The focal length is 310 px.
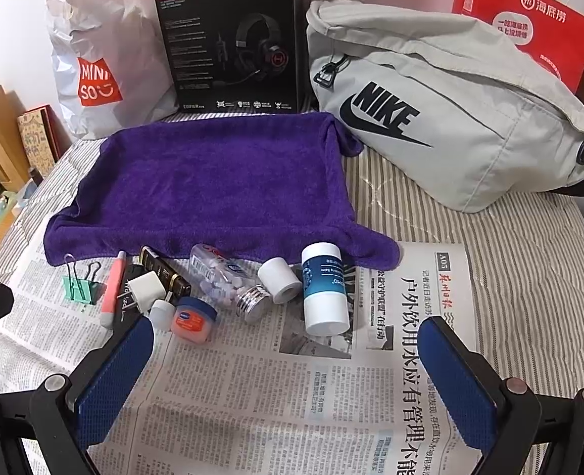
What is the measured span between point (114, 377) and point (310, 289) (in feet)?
0.61

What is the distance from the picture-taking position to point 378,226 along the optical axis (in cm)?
32.3

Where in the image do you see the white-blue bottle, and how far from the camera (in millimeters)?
[323, 288], 242 millimeters

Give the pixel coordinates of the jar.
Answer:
(190, 320)

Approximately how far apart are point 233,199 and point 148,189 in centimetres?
12.2

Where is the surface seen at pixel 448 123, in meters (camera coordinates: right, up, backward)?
(0.161, 0.115, -0.274)

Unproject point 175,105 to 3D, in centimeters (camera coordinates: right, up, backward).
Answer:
(-20.5, 23.1, -48.4)

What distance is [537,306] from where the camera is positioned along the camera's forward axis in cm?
24.8

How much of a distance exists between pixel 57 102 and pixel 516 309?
3.366 feet

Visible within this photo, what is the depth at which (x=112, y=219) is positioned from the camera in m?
0.34

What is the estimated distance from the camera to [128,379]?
8.3 cm

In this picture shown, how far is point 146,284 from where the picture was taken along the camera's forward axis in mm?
258

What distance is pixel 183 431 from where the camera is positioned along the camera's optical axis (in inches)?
7.58

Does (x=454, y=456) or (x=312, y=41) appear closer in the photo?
(x=454, y=456)

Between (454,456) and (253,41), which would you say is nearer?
(454,456)

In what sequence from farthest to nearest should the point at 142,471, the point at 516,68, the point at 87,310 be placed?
the point at 87,310, the point at 516,68, the point at 142,471

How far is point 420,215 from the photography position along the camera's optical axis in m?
0.33

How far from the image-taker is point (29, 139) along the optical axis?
0.64 metres

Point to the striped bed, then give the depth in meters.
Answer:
(532, 268), 0.276 meters

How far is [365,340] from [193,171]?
29.0 cm
